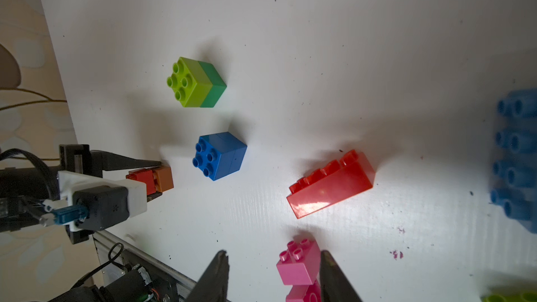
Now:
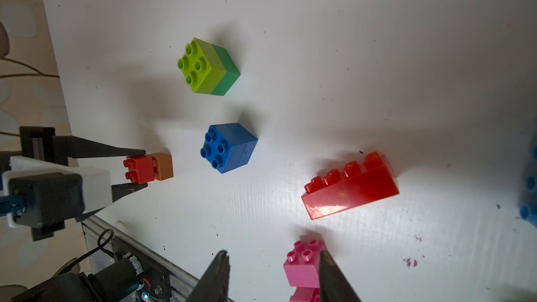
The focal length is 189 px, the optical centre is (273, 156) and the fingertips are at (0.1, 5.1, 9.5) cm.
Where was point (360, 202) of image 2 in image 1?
[339, 198]
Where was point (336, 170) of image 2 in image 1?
[319, 169]
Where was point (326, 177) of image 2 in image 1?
[308, 176]
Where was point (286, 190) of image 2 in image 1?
[277, 193]
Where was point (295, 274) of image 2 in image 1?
[288, 273]
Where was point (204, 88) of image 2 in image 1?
[193, 102]
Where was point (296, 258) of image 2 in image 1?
[288, 257]
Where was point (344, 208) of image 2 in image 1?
[325, 205]
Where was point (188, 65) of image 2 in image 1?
[176, 82]
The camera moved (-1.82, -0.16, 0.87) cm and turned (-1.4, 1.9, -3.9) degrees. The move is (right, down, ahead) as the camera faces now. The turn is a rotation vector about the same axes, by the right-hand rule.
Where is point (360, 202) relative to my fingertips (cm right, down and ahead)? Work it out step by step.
In image 1: (339, 198)
Lens distortion: small
Corrected for the turn = (339, 198) rotated by (1.4, -1.9, 3.9) degrees = (329, 197)
Disparity in x = 329 - 360 = -31 px
Pixels from centre = 329 - 273 = 56 px
Depth = (focal length × move right - pixels from centre × move ahead) / disparity = (189 × (-1.82) - 56 × 0.87) / (-31) = (-343.98 - 48.72) / (-31) = -392.7 / (-31) = 12.7 cm
Right of the camera ≈ 5.8 cm
Down from the camera ≈ 2.9 cm
From the fingertips = (right, down, depth) - fingertips = (5.8, 2.9, 12.7) - (0.1, 5.1, 9.5) = (5.7, -2.2, 3.2) cm
If I closed now, would that point be between the fingertips? no
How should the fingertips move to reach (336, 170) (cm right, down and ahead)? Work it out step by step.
In image 1: (319, 169)
Lens distortion: small
Corrected for the turn = (319, 169) rotated by (1.4, -1.9, 3.9) degrees = (312, 167)
Disparity in x = 312 - 336 = -24 px
Pixels from centre = 312 - 273 = 39 px
Depth = (focal length × move right - pixels from centre × move ahead) / disparity = (189 × (-1.82) - 39 × 0.87) / (-24) = (-343.98 - 33.93) / (-24) = -377.91 / (-24) = 15.7 cm
Right of the camera = (x - centre x) × depth / focal length = (336 - 273) × 15.7 / 189 = 5.2 cm
Down from the camera = (y - centre y) × depth / focal length = (170 - 156) × 15.7 / 189 = 1.2 cm
From the fingertips = (right, down, depth) - fingertips = (5.2, 1.2, 15.7) - (0.1, 5.1, 9.5) = (5.1, -3.9, 6.2) cm
If I closed now, would that point be between the fingertips? no
